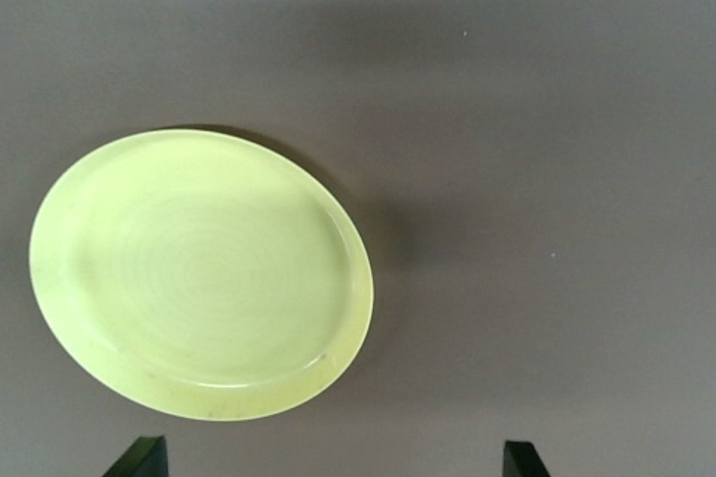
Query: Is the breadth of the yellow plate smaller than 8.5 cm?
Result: no
